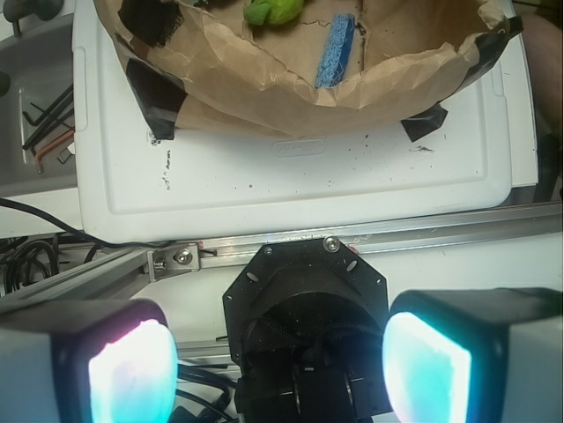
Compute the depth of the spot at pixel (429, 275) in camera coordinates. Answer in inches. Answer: 10.9 inches
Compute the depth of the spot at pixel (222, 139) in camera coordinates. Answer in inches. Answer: 10.6 inches
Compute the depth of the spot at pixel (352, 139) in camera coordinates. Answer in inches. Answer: 10.4 inches
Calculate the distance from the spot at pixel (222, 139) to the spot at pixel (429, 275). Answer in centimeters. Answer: 23.7 centimeters
